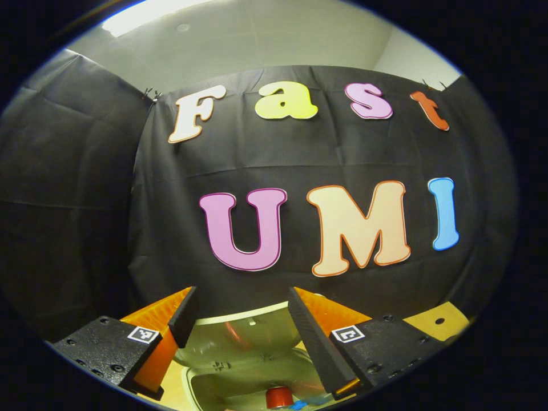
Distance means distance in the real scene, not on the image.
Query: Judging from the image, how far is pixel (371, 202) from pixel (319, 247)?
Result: 22.3 cm.
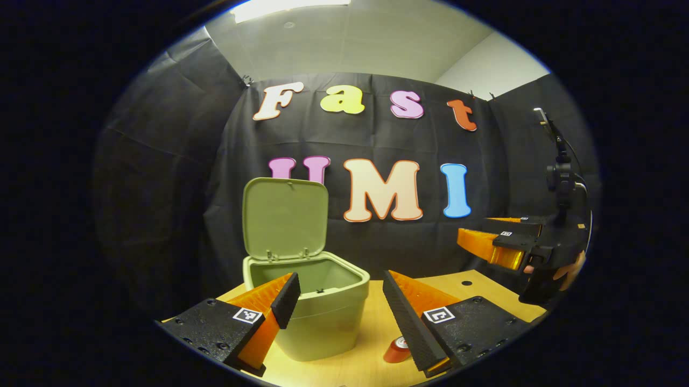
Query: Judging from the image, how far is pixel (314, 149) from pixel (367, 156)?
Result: 24.3 cm.
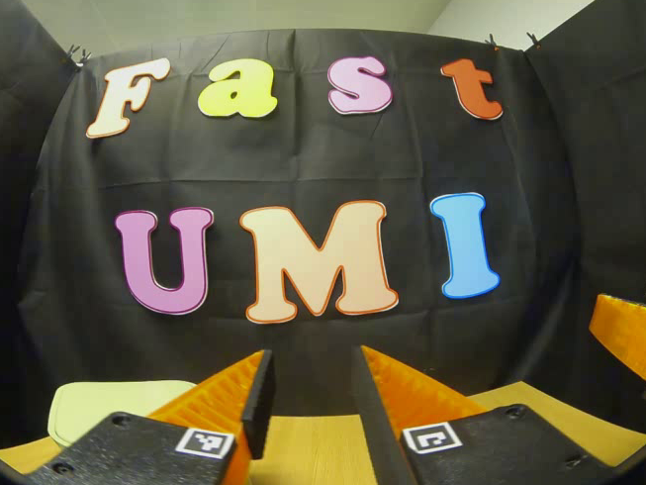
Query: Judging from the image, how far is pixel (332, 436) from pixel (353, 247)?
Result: 50.9 cm.
